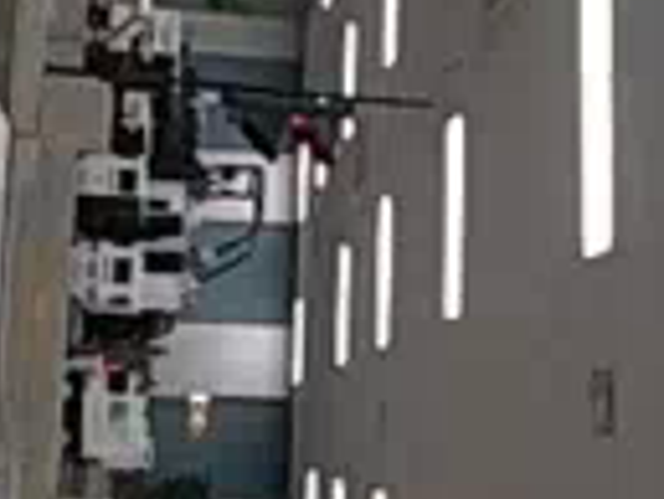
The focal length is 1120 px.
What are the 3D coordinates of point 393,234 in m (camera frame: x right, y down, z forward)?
(0.478, -0.112, 8.649)

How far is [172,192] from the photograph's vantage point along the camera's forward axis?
10110mm

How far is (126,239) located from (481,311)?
413.7 centimetres

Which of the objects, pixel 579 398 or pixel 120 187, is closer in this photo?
pixel 579 398

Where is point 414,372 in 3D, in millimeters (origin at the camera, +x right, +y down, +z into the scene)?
(573, 865, 7767)

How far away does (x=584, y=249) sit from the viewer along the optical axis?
15.014 feet

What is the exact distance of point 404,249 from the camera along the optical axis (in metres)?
8.335

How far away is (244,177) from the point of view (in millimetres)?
12371

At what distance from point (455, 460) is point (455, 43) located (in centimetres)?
259.8

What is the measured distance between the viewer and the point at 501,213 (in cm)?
587.1

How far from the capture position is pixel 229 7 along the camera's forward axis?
41.515ft

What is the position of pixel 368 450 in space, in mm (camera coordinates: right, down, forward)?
(303, 1689, 9345)

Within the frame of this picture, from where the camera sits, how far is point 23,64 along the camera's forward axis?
6530 millimetres

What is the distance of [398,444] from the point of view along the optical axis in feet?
26.798

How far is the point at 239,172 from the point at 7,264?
554.0 centimetres

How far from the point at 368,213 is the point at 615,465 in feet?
19.282

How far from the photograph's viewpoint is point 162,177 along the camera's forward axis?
10.212m

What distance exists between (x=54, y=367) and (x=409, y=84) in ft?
10.688

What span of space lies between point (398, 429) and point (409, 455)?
43.8cm
